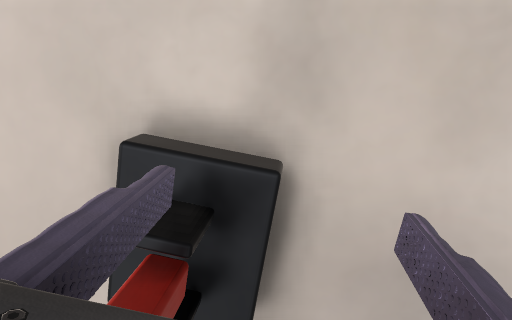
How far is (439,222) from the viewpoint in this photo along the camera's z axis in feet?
0.941

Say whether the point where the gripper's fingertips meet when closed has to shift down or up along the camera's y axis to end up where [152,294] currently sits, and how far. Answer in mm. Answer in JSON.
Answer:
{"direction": "down", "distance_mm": 43}

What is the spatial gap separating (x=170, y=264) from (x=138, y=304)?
0.132ft

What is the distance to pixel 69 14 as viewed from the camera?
0.283 meters

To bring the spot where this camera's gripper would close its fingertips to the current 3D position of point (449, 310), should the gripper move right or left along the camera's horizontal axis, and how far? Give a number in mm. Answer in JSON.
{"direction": "right", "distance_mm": 57}

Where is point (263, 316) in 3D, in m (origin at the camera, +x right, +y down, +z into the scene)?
(0.007, 0.140, 0.326)

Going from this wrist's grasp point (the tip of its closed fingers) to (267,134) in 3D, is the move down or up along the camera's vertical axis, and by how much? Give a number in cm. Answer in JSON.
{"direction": "up", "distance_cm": 4.8}

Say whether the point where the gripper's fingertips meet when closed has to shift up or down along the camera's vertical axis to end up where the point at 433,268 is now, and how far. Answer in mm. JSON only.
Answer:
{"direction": "down", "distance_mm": 19}

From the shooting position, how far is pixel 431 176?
10.99 inches

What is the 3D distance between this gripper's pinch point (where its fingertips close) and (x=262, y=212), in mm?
56

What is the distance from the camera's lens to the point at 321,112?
0.911 ft

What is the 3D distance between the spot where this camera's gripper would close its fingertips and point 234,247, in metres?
0.080

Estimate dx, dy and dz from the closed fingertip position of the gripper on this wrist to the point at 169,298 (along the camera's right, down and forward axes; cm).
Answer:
(-6.2, 4.6, -1.1)

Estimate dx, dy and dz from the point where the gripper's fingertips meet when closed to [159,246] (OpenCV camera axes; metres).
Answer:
(-0.071, 0.022, 0.002)

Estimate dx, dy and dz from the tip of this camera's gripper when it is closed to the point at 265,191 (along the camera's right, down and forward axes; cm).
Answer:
(-0.9, -0.6, 5.0)

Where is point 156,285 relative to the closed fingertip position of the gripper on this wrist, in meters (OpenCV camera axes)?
(-0.071, 0.041, -0.007)

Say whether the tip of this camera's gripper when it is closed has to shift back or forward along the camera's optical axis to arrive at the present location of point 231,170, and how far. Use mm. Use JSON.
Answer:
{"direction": "forward", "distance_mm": 49}

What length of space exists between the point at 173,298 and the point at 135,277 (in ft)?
0.079

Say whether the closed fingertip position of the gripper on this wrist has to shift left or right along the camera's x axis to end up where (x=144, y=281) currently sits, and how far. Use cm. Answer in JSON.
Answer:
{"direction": "left", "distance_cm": 7.8}

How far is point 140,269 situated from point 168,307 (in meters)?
0.030
